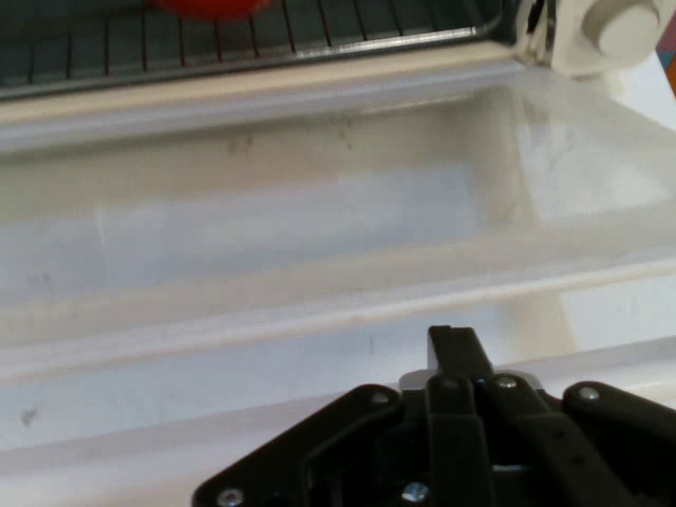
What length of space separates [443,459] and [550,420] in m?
0.025

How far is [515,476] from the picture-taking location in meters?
0.113

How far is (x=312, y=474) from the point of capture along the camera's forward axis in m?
0.114

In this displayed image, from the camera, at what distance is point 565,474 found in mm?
102

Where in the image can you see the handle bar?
[318,305]

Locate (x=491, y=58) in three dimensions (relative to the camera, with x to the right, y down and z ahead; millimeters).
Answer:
(74, -94, 312)

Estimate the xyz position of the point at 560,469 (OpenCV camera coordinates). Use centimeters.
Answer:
(3.6, 3.5, 10.3)

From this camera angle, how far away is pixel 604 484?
9.9 centimetres

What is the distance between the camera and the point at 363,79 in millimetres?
307

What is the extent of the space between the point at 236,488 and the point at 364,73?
0.238 m

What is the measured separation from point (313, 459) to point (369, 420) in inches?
0.62

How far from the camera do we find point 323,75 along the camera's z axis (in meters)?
0.306

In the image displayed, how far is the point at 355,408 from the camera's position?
0.423ft

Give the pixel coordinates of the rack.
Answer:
(318, 36)

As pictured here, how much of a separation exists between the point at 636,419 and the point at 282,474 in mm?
72

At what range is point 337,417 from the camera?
126 millimetres
